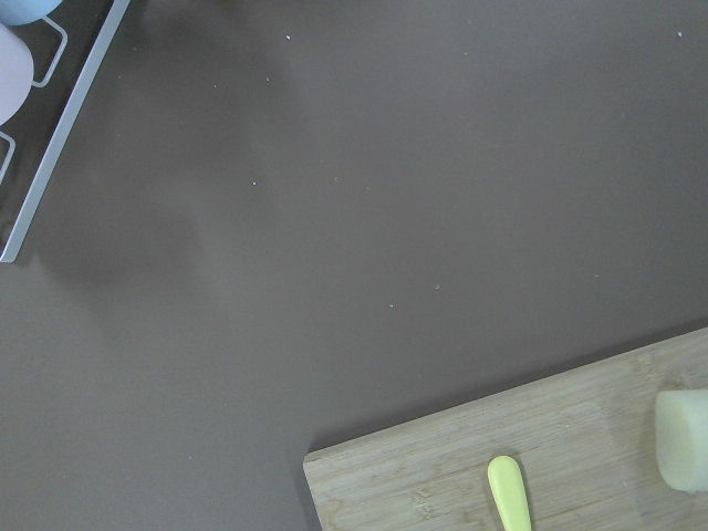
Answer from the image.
Q: Point x=644, y=328 is it farther from camera than the bun at x=686, y=438? Write 1 for yes and 0 for no.
A: 1
Q: what is distance between the bun at x=686, y=438 and point x=401, y=106
A: 28.8 centimetres.
Q: Where along the depth axis is point x=133, y=331, counting from the camera?
A: 37.7 centimetres.
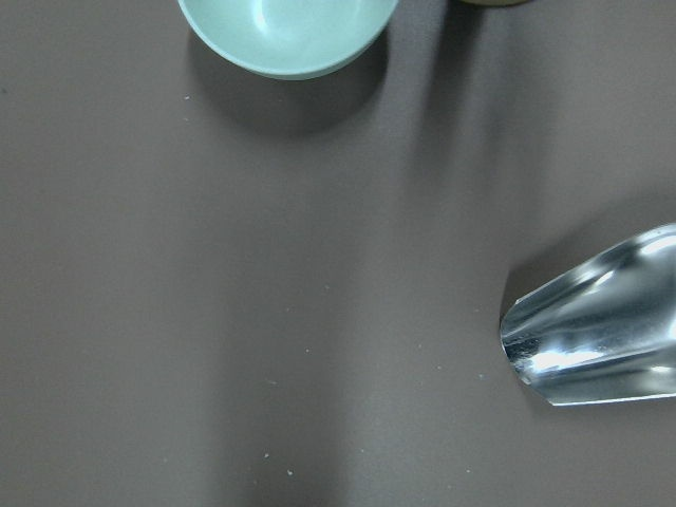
Q: what is distance between point x=126, y=387 and the metal scoop at x=596, y=338
A: 30.9 centimetres.
Q: Where along the depth axis is the metal scoop at x=596, y=338, counting from the camera?
A: 30.1 centimetres.
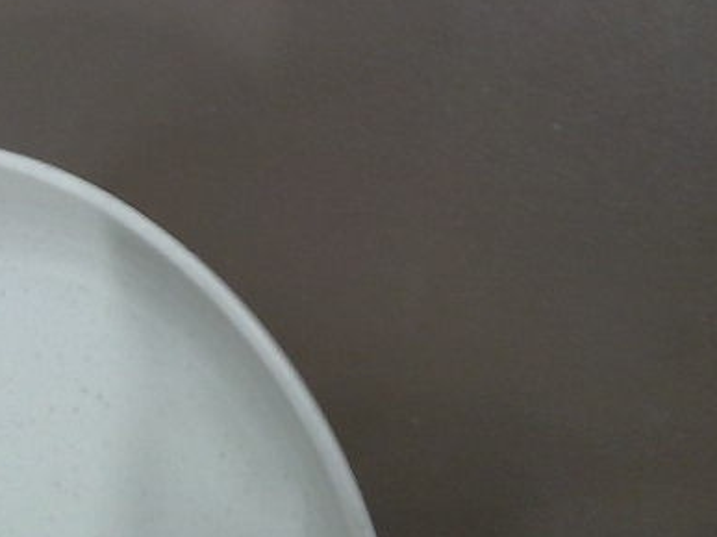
Q: what is distance between the round cream plate at x=4, y=434 and point x=610, y=410
A: 14.4 centimetres.
Q: Where along the depth axis is point x=315, y=330, counting from the camera?
A: 22.2 centimetres.
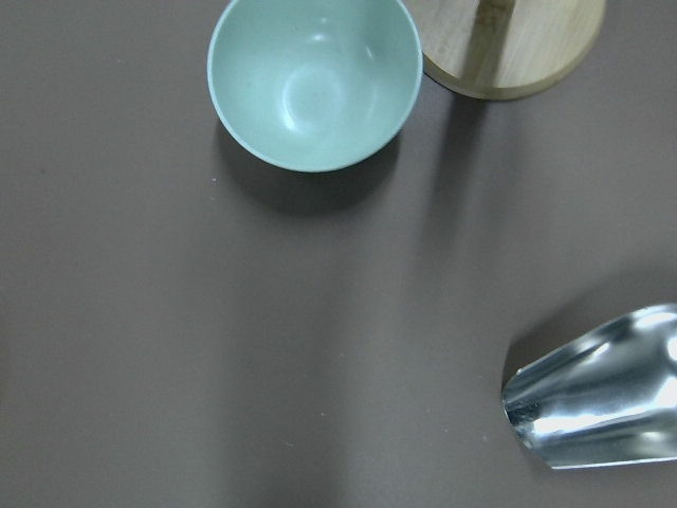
Q: what is distance between the metal scoop at x=598, y=393 and point x=134, y=388
A: 32.5 centimetres.
Q: Where along the depth axis is the metal scoop at x=598, y=393, counting from the camera?
A: 32.8 centimetres.
